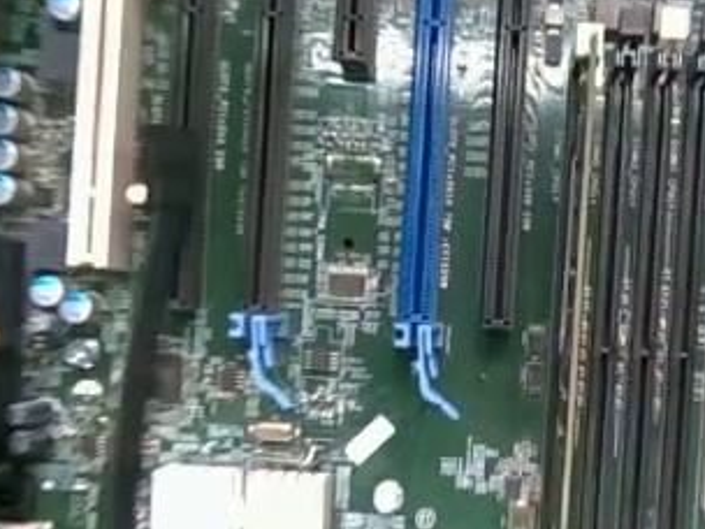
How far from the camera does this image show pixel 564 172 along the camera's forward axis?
0.771ft

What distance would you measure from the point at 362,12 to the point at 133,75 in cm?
6.1

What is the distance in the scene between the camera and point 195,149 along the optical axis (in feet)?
0.77

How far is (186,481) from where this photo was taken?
0.784 feet

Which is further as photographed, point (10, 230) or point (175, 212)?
point (10, 230)

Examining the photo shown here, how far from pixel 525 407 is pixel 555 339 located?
0.02 meters

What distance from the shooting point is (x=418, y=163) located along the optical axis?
23.5cm

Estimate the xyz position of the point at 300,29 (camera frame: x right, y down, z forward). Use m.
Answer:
(-0.013, -0.061, 0.249)

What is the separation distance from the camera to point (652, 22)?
0.23m

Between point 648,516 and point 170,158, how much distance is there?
14.8 centimetres

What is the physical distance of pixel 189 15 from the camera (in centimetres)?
24.5

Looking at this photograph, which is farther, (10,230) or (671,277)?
(10,230)

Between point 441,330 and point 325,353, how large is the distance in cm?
3.1

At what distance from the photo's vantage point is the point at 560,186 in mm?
235

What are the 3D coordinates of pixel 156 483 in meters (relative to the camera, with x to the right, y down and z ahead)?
(-0.049, 0.056, 0.240)

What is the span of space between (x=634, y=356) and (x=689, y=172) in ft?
0.16

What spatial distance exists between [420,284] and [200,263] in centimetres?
5.9

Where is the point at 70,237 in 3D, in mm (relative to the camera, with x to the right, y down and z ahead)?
(-71, -6, 251)

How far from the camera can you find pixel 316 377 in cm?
24.3

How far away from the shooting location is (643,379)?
226 mm
